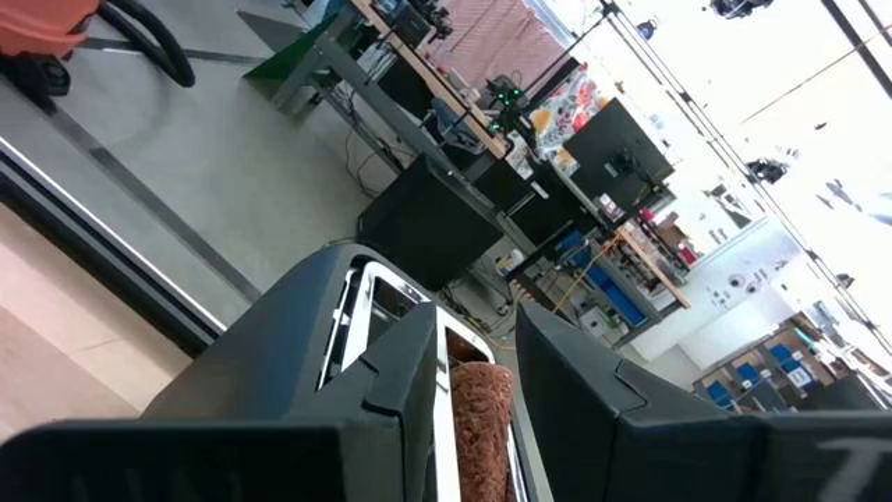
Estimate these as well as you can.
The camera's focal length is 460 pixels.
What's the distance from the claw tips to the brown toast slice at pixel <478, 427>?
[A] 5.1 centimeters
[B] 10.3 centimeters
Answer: B
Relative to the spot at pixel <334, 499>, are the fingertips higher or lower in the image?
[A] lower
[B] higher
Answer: B
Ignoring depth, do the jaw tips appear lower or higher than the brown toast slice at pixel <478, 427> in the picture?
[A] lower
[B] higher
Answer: B
